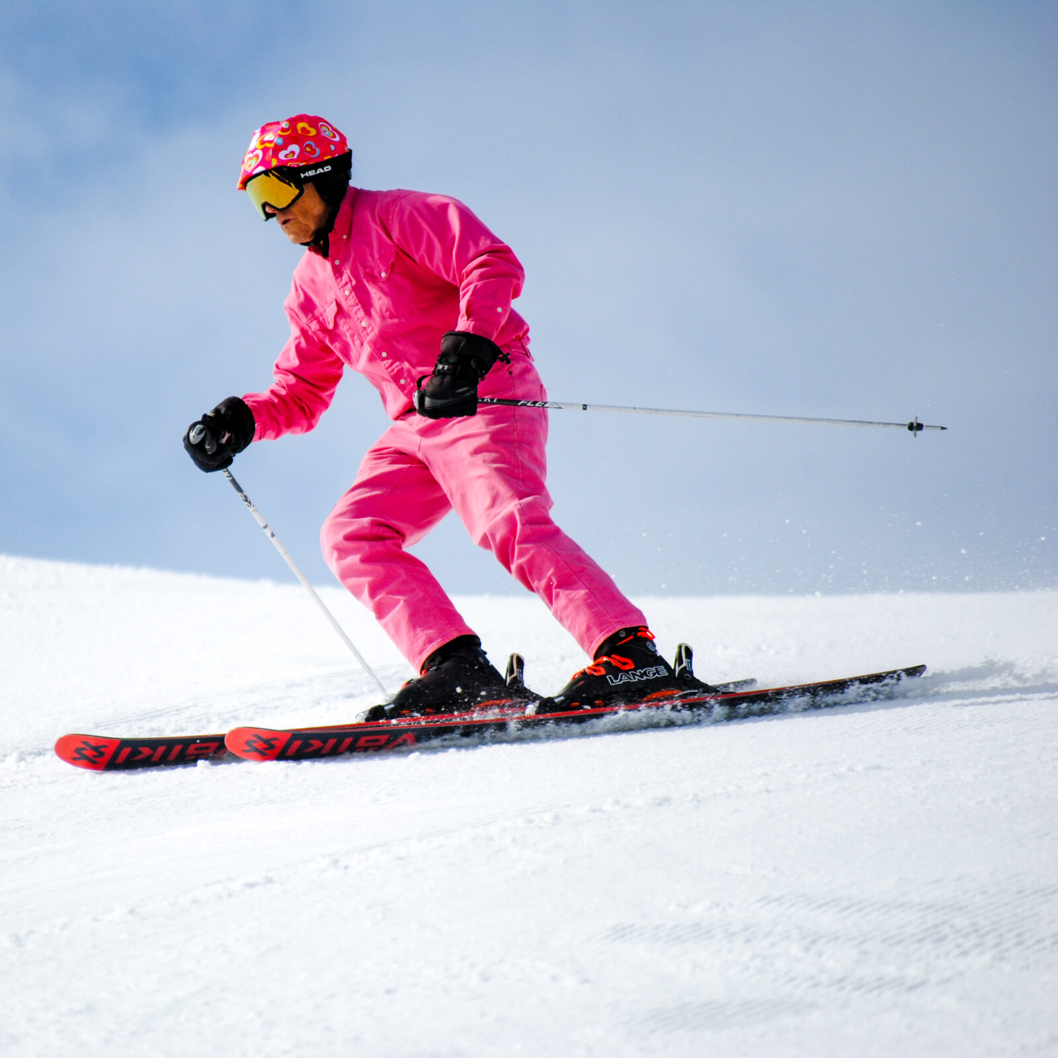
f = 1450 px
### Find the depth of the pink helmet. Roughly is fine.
about 3.7 meters

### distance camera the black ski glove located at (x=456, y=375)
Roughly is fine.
about 3.4 meters

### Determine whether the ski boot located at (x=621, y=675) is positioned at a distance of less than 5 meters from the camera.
yes

